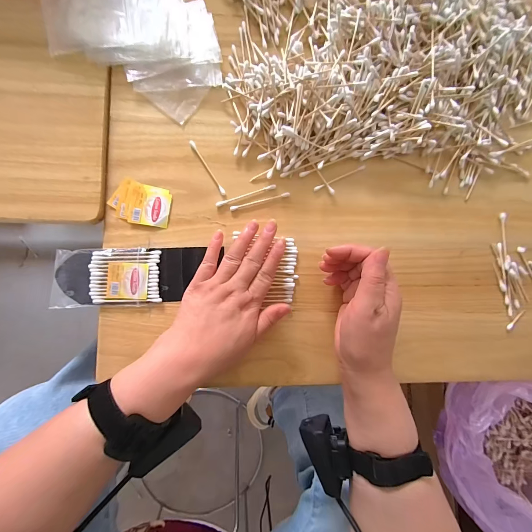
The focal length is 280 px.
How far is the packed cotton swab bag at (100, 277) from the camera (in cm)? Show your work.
Opposite edges: (53, 279), (159, 276)
True size ≈ 11.6 cm
Apparent size = sqrt((159 - 53)^2 + (279 - 276)^2) = 106 px
Distance from the camera = focal length * true size / apparent size = 280 * 11.6 / 106 = 30.6 cm
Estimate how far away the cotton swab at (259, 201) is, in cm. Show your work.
Opposite edges: (229, 209), (290, 194)
True size ≈ 7.3 cm
Apparent size = sqrt((290 - 229)^2 + (209 - 194)^2) = 63 px
Distance from the camera = focal length * true size / apparent size = 280 * 7.3 / 63 = 32.4 cm
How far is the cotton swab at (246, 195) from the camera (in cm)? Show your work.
Opposite edges: (215, 205), (276, 186)
True size ≈ 7.4 cm
Apparent size = sqrt((276 - 215)^2 + (205 - 186)^2) = 64 px
Distance from the camera = focal length * true size / apparent size = 280 * 7.4 / 64 = 32.4 cm
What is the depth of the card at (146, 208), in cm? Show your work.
Opposite edges: (128, 198), (171, 205)
True size ≈ 4.9 cm
Apparent size = sqrt((171 - 128)^2 + (205 - 198)^2) = 44 px
Distance from the camera = focal length * true size / apparent size = 280 * 4.9 / 44 = 31.2 cm
